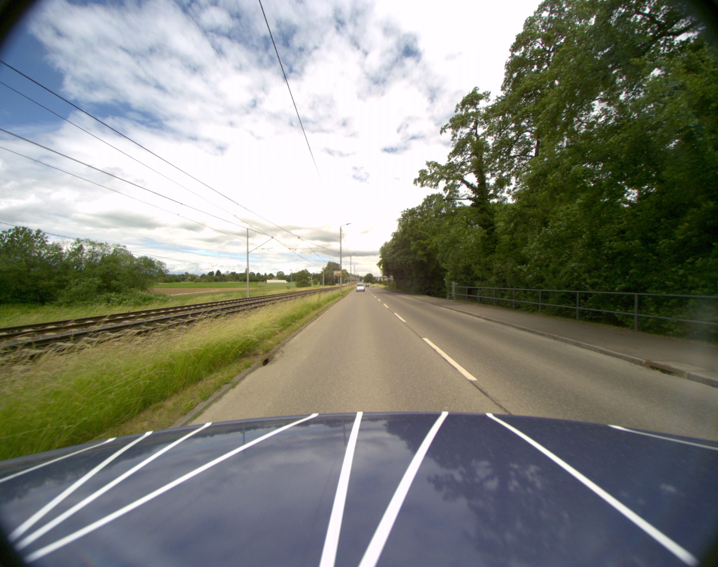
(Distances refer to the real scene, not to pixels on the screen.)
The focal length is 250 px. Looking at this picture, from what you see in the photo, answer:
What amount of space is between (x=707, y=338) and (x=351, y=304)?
1606cm

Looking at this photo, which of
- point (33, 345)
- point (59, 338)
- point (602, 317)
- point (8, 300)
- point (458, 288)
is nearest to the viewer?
point (33, 345)

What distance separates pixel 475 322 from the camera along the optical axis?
1103cm

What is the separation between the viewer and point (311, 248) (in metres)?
31.1

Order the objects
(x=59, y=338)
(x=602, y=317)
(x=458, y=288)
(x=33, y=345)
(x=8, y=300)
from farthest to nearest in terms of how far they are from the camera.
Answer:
(x=8, y=300) → (x=458, y=288) → (x=602, y=317) → (x=59, y=338) → (x=33, y=345)

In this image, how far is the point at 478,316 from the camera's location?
12.2 metres

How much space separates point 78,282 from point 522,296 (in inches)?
1770

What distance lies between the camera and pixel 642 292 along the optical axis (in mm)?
7445

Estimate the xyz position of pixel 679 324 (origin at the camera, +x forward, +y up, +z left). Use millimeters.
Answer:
(6275, -961, -7946)

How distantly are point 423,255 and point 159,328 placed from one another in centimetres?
2624

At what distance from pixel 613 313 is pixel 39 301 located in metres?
54.6

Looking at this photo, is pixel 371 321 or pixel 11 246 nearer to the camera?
pixel 371 321

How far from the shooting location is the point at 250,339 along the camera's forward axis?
516cm

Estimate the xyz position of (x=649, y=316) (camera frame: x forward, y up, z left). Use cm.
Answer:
(717, -85, -823)

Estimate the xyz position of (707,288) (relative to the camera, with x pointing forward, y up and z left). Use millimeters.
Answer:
(6109, -60, -8417)

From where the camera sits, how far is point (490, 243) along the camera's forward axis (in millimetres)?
18164

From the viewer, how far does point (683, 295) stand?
639cm

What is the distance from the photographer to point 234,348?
4954mm

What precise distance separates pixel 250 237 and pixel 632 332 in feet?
108

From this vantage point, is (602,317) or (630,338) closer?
(630,338)

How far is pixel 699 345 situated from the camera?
20.7 feet

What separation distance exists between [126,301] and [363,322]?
119ft

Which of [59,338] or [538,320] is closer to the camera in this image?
[59,338]
